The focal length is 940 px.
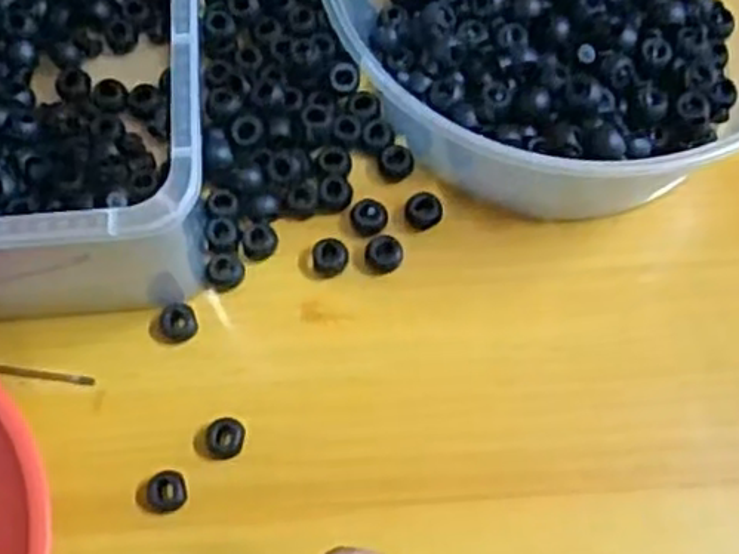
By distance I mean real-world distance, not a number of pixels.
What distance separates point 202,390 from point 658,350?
211 mm

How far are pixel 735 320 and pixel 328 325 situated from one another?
0.620 ft

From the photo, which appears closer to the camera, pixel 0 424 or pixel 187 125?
pixel 187 125

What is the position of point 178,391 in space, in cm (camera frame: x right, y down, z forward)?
(-8.8, 5.3, 42.8)

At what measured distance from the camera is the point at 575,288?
0.445 metres

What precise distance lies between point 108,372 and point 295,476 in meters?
0.099

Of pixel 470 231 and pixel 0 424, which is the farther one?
pixel 470 231

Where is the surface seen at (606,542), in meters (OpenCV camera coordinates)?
(0.105, 0.117, 0.415)

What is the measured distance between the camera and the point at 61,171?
44.8cm

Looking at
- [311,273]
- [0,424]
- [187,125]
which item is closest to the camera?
[187,125]

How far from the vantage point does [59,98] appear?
18.68 inches

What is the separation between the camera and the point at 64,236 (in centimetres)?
30.4

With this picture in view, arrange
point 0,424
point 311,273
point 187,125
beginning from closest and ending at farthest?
point 187,125, point 0,424, point 311,273

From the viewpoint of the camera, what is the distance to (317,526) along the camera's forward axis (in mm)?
415

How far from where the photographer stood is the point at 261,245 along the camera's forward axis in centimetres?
44.5

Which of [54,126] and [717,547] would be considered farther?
[54,126]

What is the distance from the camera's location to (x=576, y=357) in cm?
43.5

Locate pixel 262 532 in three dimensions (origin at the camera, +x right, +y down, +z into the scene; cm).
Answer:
(-4.7, 11.3, 41.3)

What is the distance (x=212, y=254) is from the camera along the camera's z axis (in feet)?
1.448

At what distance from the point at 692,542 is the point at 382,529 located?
5.31 inches

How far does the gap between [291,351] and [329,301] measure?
3.0cm

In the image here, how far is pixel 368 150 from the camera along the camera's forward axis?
1.508ft

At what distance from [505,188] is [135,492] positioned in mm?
219
